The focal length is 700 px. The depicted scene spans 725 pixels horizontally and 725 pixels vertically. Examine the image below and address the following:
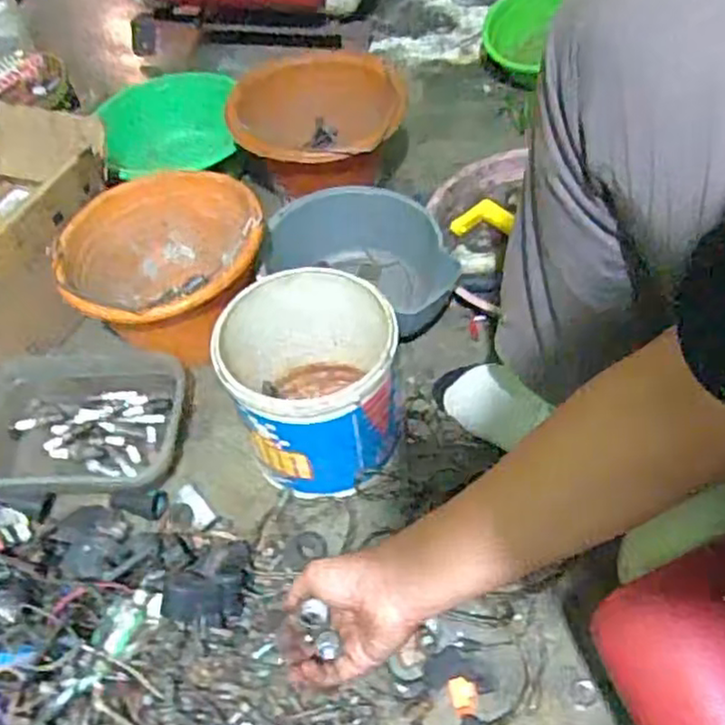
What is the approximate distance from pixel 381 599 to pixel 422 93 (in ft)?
2.97

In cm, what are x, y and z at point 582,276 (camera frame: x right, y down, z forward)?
(17.4, -6.8, 55.4)

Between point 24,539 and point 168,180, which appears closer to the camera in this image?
point 24,539

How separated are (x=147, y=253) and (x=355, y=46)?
663 mm

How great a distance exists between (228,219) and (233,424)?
0.966 feet

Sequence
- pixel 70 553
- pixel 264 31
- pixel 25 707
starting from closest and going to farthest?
pixel 25 707
pixel 70 553
pixel 264 31

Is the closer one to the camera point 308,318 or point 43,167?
point 308,318

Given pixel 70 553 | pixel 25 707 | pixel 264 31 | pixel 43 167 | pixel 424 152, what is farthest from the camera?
pixel 264 31

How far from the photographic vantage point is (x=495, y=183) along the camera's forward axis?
104.0 cm

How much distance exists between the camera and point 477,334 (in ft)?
3.01

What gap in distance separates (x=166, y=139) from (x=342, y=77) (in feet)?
1.03

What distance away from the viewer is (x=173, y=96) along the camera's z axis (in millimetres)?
1145

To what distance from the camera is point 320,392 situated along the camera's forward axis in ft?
2.92

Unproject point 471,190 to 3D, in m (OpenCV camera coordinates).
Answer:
(0.161, -0.255, 1.038)

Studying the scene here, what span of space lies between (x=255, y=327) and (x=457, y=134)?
22.61 inches

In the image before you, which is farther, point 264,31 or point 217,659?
point 264,31

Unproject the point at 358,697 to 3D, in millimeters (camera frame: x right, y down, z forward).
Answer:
(-3, 312, 660)

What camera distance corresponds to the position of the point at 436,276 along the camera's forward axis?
1.01m

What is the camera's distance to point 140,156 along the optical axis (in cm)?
112.2

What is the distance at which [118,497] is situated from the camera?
801mm

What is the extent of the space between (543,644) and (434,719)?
126 millimetres

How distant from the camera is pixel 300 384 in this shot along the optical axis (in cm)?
89.8

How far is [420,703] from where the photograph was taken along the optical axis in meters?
0.66
